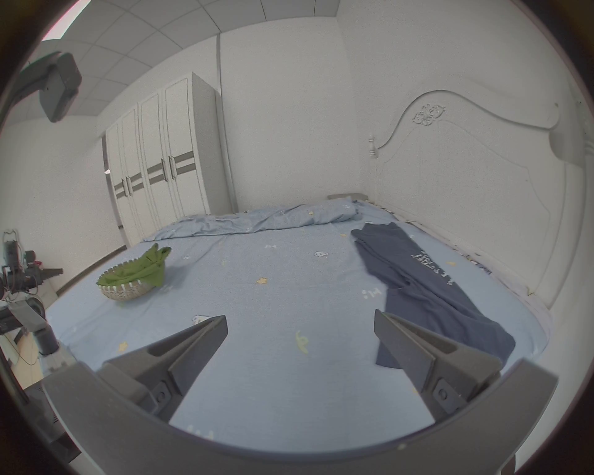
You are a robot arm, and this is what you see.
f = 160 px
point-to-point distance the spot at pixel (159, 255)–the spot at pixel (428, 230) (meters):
1.129
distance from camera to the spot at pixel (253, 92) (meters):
1.424
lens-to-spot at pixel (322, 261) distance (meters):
0.535
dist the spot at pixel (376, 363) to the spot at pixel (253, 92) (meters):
2.344
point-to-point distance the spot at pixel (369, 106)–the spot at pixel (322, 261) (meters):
1.440
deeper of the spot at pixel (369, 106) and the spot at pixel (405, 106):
spot at pixel (369, 106)
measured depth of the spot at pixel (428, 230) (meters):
0.621
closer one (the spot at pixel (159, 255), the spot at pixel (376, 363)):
spot at pixel (376, 363)
